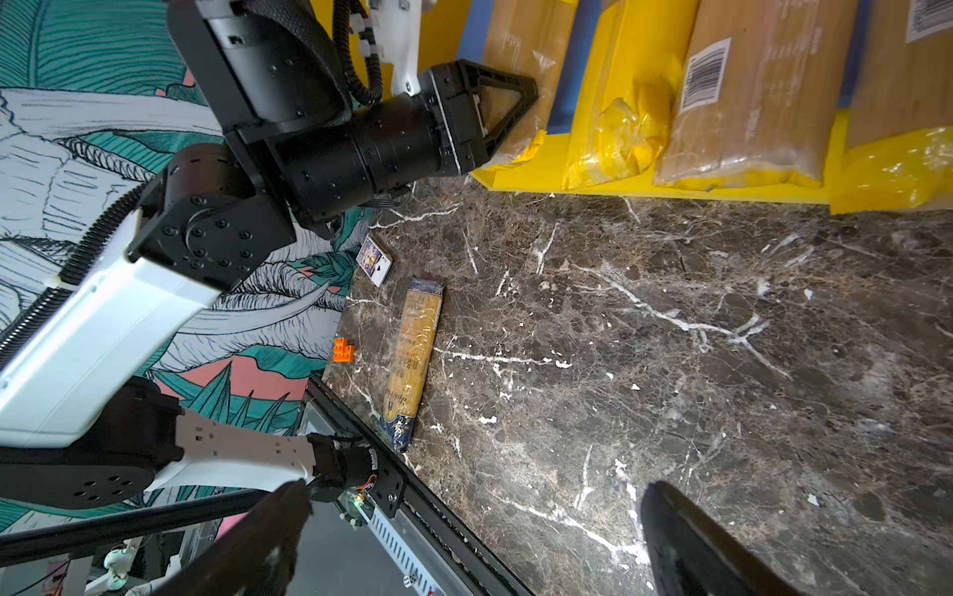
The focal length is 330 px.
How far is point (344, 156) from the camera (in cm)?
22.0
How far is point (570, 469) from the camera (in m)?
0.390
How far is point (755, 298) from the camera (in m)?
0.312
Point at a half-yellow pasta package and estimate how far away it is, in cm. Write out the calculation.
Position in the image: (643, 30)
Opposite edges: (582, 83), (672, 104)
Apparent size = sqrt((672 - 582)^2 + (104 - 83)^2) = 92 px
True size: about 7.1 cm
Depth = focal length * true size / apparent size = 330 * 7.1 / 92 = 25.5 cm
